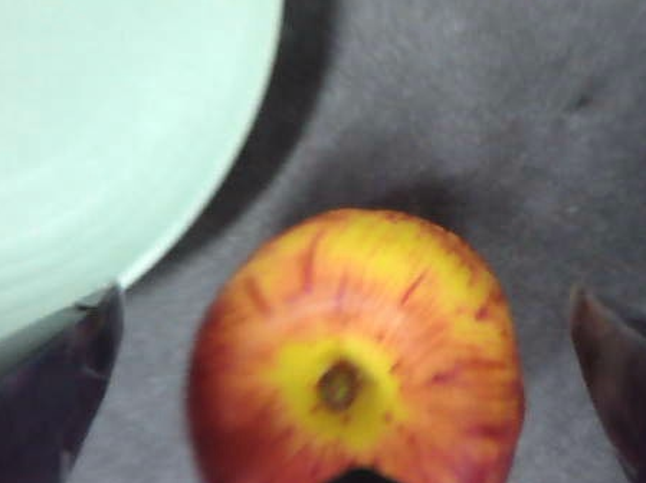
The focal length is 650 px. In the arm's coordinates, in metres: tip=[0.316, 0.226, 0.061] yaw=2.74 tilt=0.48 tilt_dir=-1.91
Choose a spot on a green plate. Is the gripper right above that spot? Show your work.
Green plate: at (53, 79)
Going straight down, the gripper lands at: (350, 303)
Error right in the picture ≈ -0.087 m
Error up in the picture ≈ 0.059 m
Picture right, in the arm's axes = (cos(yaw), sin(yaw)) = (cos(2.74), sin(2.74)) = (-0.920, 0.391)
Picture up, in the arm's axes = (-sin(yaw), cos(yaw)) = (-0.391, -0.920)
Move = error right × picture right + error up × picture up = -0.087 × (-0.920, 0.391) + 0.059 × (-0.391, -0.920) = (0.057, -0.088) m
Target = tip + move = (0.316, 0.226) + (0.057, -0.088) = (0.373, 0.138) m
Length of the move = √(0.057² + (-0.088)²) = 0.105 m
Lined up (within 0.02 m)? 0.105 ≥ 0.02, so no
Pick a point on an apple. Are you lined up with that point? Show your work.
Apple: at (361, 360)
Going straight down, the gripper lands at: (350, 303)
Error right in the picture ≈ 0.003 m
Error up in the picture ≈ -0.010 m
Picture right, in the arm's axes = (cos(yaw), sin(yaw)) = (cos(2.74), sin(2.74)) = (-0.920, 0.391)
Picture up, in the arm's axes = (-sin(yaw), cos(yaw)) = (-0.391, -0.920)
Move = error right × picture right + error up × picture up = 0.003 × (-0.920, 0.391) + (-0.010) × (-0.391, -0.920) = (0.001, 0.010) m
Target = tip + move = (0.316, 0.226) + (0.001, 0.010) = (0.317, 0.236) m
Length of the move = √(0.001² + 0.010²) = 0.010 m
Lined up (within 0.02 m)? 0.010 < 0.02, so yes
